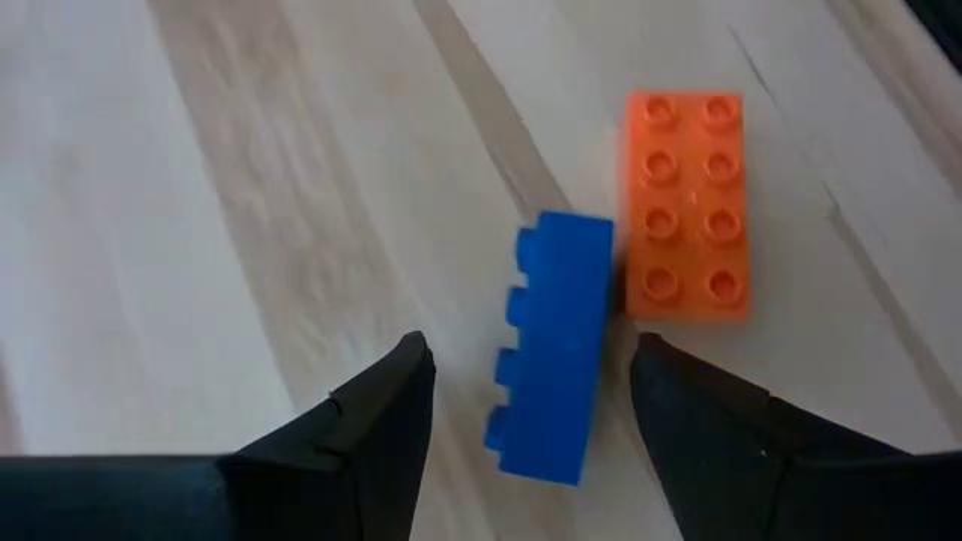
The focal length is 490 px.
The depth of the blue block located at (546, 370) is 0.115 m.
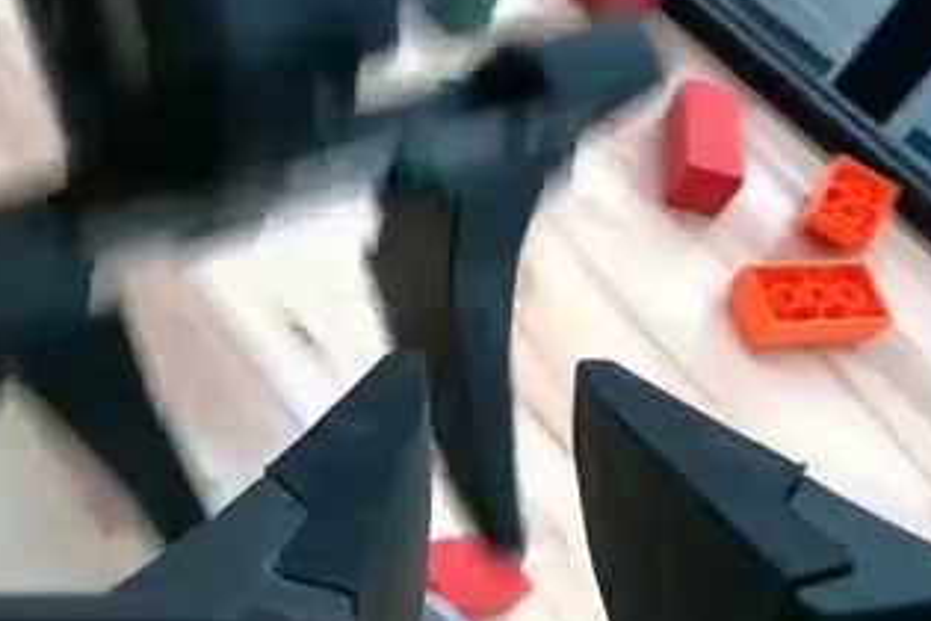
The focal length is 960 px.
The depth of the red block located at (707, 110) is 0.466 m.
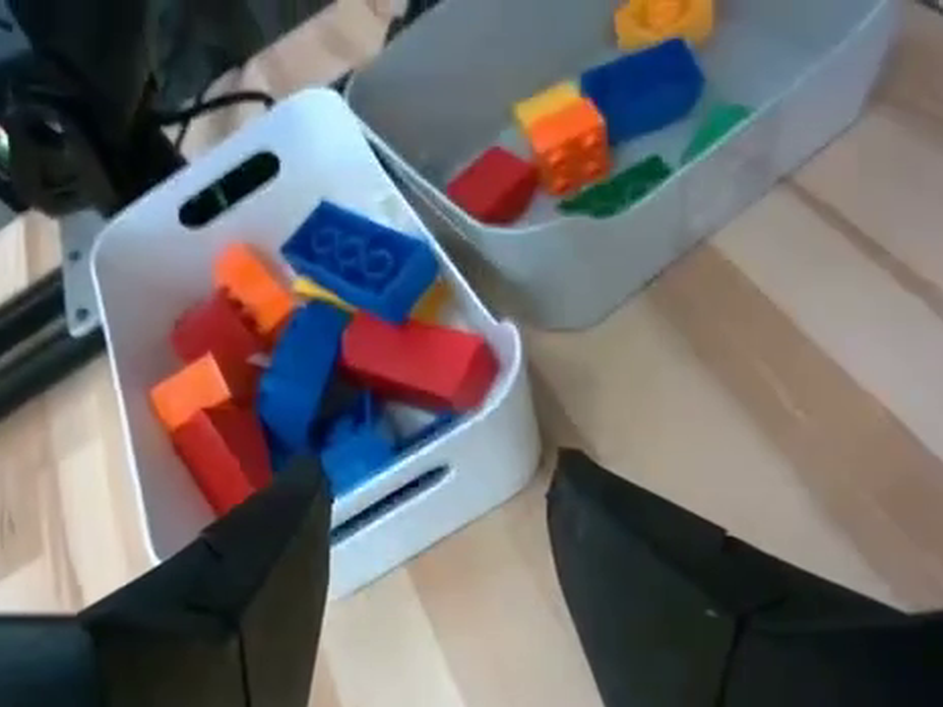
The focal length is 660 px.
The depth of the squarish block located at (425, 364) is 0.263 m.
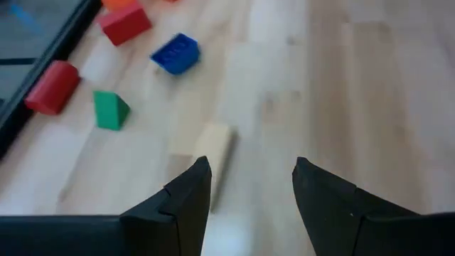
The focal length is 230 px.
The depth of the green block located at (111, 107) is 0.233 m.
